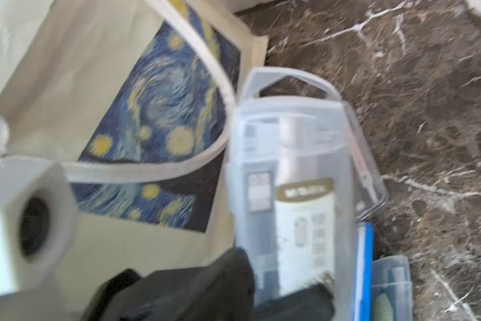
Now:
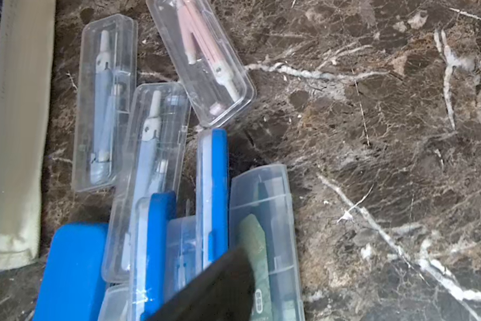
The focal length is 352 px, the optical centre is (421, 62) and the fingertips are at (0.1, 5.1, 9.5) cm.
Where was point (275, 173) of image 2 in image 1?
[400, 263]
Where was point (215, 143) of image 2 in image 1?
[366, 234]
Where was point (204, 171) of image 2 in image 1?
[358, 253]
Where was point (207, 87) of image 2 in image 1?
[355, 189]
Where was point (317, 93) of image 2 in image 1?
[433, 203]
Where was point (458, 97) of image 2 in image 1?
out of view
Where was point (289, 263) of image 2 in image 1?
out of view
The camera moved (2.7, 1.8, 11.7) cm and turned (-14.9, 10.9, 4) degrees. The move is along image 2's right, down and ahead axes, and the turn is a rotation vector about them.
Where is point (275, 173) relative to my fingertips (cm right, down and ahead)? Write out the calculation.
In image 1: (400, 263)
Lens distortion: small
Without the rotation = (400, 263) rotated by (14.9, -10.9, -4) degrees = (347, 161)
Shift in x = 347 - 275 = 72 px
Pixels from centre = 347 - 421 = -74 px
Depth = (focal length * move right - pixels from centre * move ahead) / shift = (352 * 2.7 - (-74) * 11.7) / 72 = (950.4 - (-865.8)) / 72 = 1816.2 / 72 = 25.2 cm
Right of the camera: about -10.5 cm
Down from the camera: about 7.4 cm
From the fingertips = (right, down, depth) - fingertips = (-10.5, 7.4, 25.2) - (0.1, 5.1, 9.5) = (-10.6, 2.3, 15.7) cm
Between the fingers? no
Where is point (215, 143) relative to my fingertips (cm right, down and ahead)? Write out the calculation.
In image 1: (366, 234)
Lens distortion: small
Without the rotation = (366, 234) rotated by (14.9, -10.9, -4) degrees = (311, 141)
Shift in x = 311 - 215 = 96 px
Pixels from centre = 311 - 421 = -110 px
Depth = (focal length * move right - pixels from centre * move ahead) / shift = (352 * 2.7 - (-110) * 11.7) / 96 = (950.4 - (-1287)) / 96 = 2237.4 / 96 = 23.3 cm
Right of the camera: about -13.7 cm
Down from the camera: about 5.0 cm
From the fingertips = (right, down, depth) - fingertips = (-13.7, 5.0, 23.3) - (0.1, 5.1, 9.5) = (-13.8, -0.1, 13.8) cm
Between the fingers? no
